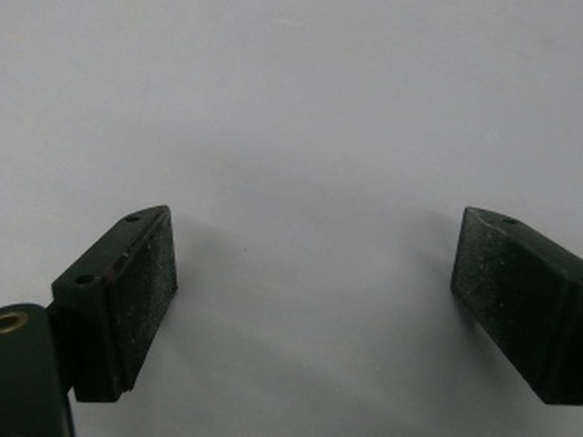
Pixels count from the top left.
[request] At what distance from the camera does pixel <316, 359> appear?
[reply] about 10.7 cm
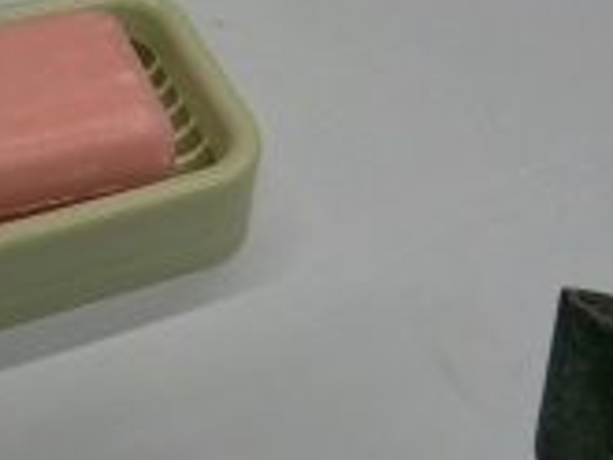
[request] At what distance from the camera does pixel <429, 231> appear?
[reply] about 25.0 cm
